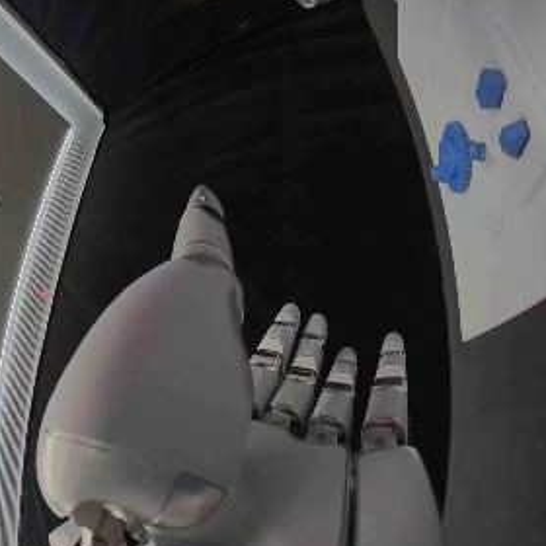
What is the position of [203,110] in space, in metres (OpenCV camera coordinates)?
(-0.292, -0.595, 1.082)

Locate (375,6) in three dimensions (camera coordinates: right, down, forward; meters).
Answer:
(0.231, -0.412, 0.416)

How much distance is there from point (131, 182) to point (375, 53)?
1.178 m

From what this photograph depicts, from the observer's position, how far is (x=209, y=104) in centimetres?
107.7

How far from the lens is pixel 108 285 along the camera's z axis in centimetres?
102.5

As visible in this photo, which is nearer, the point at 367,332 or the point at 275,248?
the point at 367,332

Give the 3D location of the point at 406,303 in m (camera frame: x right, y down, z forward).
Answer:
(0.332, 0.059, 0.623)

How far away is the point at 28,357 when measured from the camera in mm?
1005

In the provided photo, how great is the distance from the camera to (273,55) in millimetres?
1002

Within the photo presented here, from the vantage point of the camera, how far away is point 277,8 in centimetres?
96.8

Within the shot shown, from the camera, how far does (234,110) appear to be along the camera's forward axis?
1.004 metres

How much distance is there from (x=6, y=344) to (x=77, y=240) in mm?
648

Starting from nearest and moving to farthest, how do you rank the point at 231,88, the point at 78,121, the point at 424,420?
the point at 424,420, the point at 231,88, the point at 78,121

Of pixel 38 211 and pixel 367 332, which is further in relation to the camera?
pixel 38 211

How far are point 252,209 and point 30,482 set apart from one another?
1.568 m

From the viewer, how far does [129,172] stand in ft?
3.909

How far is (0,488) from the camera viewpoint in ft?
2.320

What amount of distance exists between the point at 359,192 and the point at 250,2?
0.865 m

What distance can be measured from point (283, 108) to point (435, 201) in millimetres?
724

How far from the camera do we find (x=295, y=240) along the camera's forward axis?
77.1 cm

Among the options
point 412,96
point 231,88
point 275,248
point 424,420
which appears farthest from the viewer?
point 231,88

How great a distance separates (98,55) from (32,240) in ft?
3.316

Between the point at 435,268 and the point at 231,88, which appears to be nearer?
the point at 435,268
